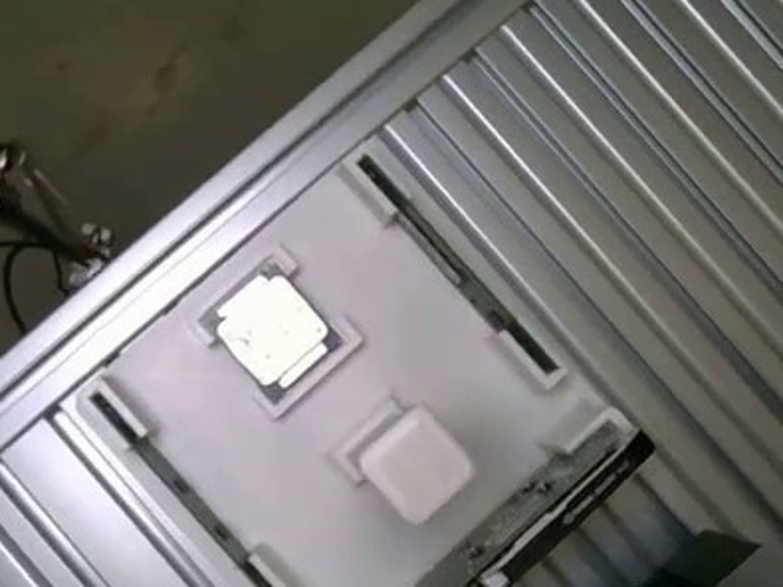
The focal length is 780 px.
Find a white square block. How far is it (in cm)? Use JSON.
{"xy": [411, 465], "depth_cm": 24.0}
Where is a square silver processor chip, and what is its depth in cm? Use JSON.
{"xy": [276, 330], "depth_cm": 37.2}
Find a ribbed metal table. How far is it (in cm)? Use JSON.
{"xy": [770, 191], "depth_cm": 39.4}
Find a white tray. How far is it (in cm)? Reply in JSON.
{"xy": [452, 371], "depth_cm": 38.3}
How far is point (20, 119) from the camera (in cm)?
129.3
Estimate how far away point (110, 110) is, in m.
1.290
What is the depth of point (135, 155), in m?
1.283
